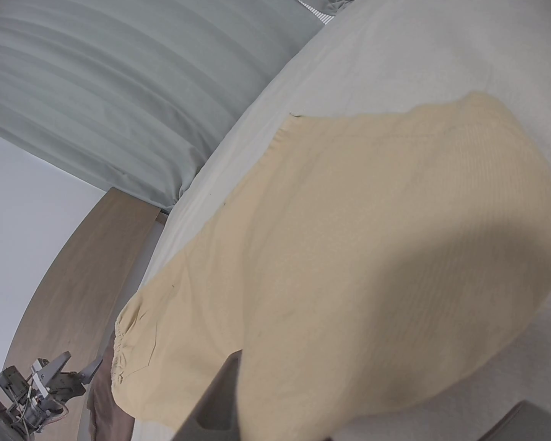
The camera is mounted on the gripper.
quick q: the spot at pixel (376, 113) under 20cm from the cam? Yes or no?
yes
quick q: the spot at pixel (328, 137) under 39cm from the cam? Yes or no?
yes
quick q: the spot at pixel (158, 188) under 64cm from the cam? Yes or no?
no
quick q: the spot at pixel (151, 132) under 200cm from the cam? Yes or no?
yes
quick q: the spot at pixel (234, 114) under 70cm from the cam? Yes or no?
no
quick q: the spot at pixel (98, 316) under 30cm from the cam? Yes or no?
no
